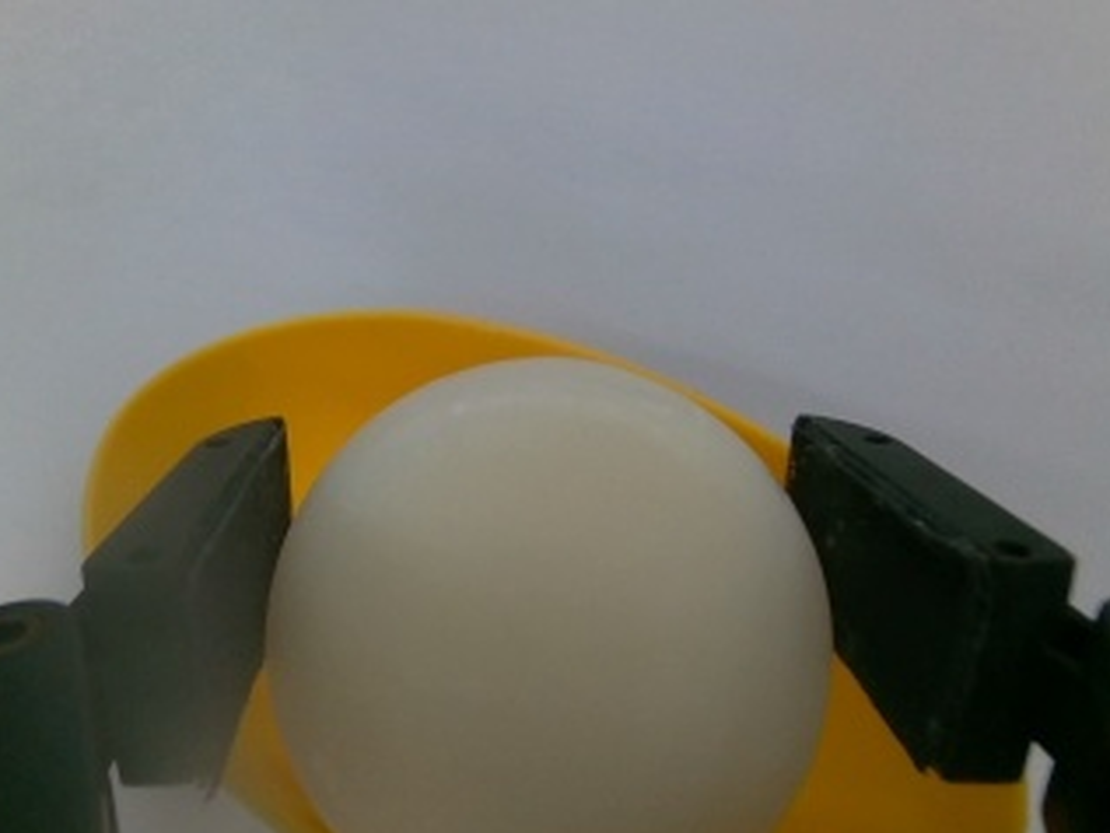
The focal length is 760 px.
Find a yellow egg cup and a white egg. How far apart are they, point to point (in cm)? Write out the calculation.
Yellow egg cup: at (309, 369), depth ≈ 11.5 cm
White egg: at (544, 593), depth ≈ 7.3 cm
Gap in the image plane ≈ 4.0 cm
Depth gap = 11.5 - 7.3 = 4.2 cm
Total distance = √(gap in the image plane² + depth gap²) = √(4.0² + 4.2²) = 5.8 cm
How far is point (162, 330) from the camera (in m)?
0.187
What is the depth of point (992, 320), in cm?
17.4
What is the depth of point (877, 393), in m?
0.168
